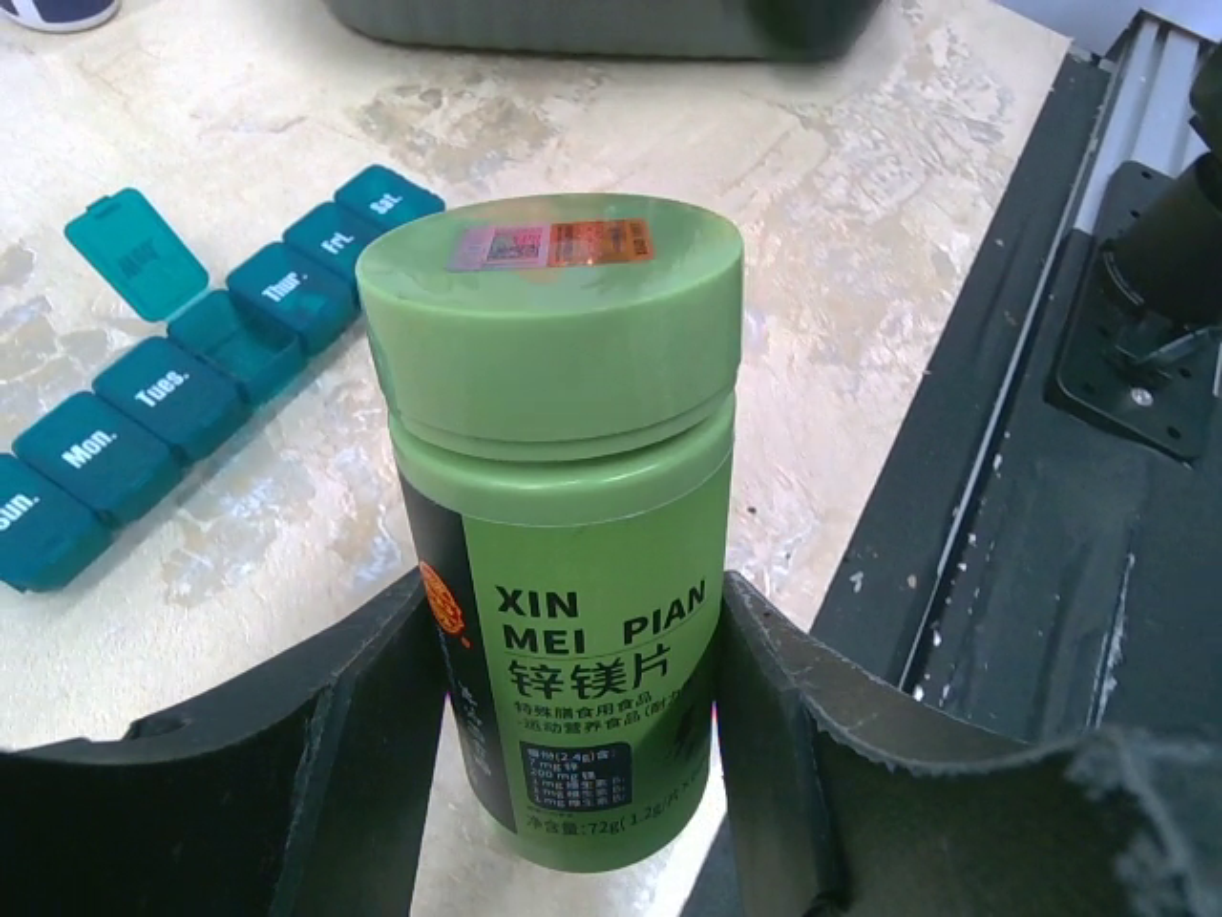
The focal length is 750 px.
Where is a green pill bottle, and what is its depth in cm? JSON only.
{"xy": [558, 335], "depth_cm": 7.7}
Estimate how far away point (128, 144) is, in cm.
32.4
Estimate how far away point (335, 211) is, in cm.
29.4
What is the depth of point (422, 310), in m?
0.08
